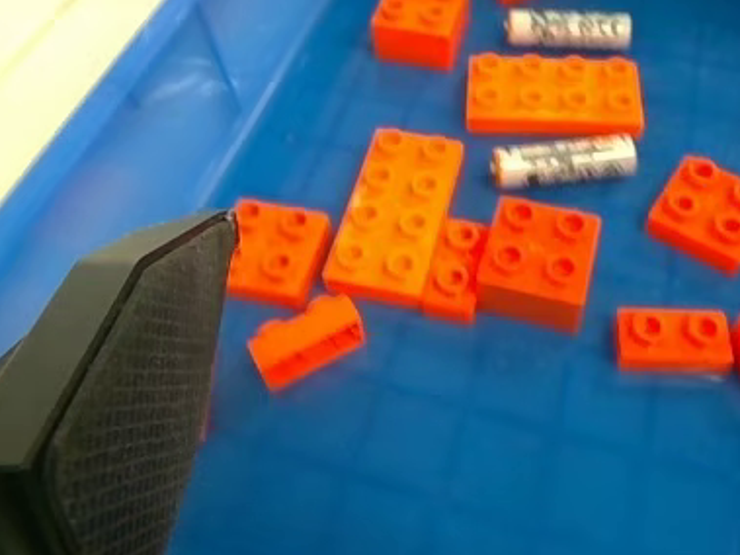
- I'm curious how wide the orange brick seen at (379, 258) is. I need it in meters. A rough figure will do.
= 0.03
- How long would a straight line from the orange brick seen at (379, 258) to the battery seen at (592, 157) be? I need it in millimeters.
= 76
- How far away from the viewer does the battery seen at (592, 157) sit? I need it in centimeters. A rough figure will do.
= 25
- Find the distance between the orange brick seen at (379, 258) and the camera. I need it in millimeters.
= 227
